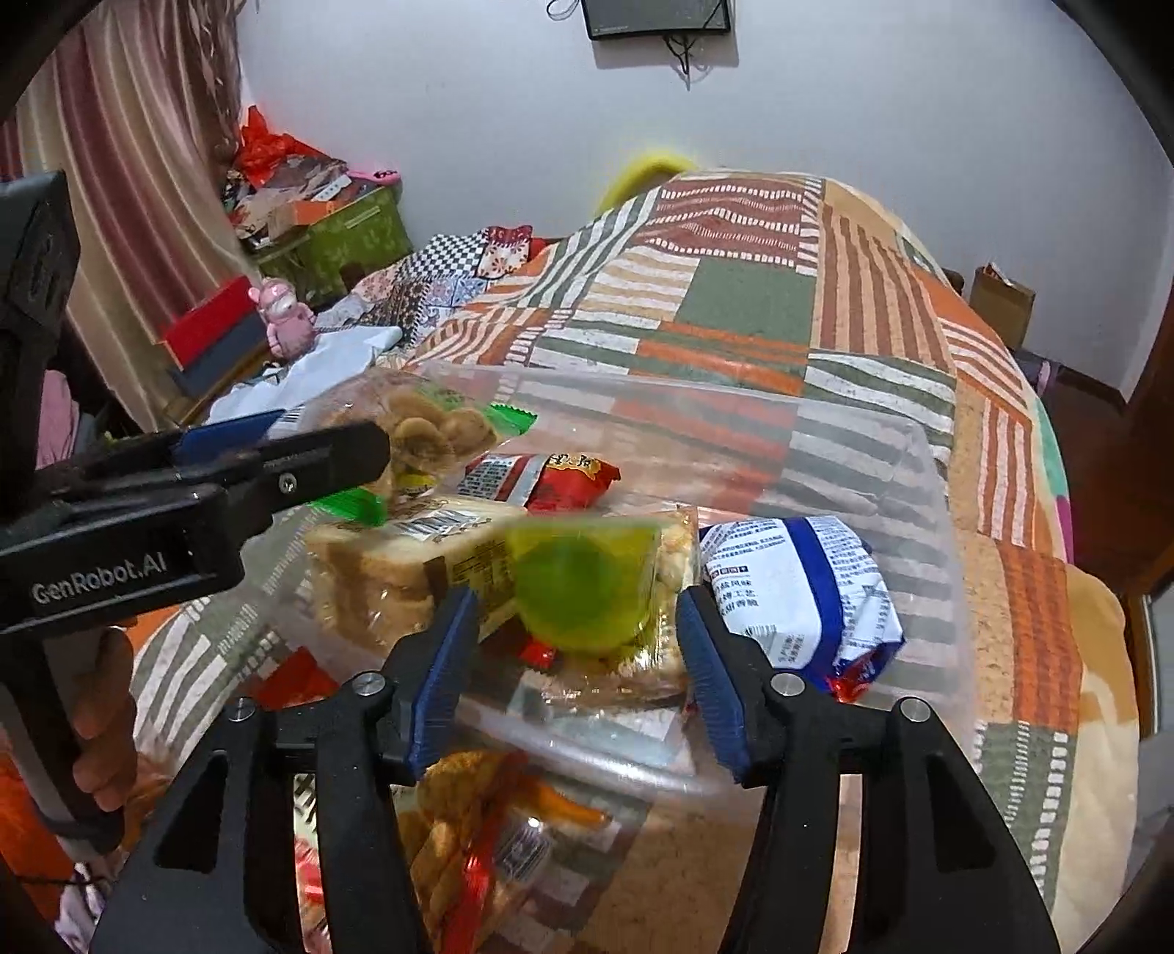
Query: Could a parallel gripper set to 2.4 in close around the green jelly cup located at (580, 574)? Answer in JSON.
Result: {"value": true}
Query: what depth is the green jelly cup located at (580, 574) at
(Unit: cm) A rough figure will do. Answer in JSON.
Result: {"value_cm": 14}
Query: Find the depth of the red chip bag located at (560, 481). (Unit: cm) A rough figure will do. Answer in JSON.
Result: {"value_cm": 22}
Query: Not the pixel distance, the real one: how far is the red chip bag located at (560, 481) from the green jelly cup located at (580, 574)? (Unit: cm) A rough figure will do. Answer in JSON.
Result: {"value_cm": 9}
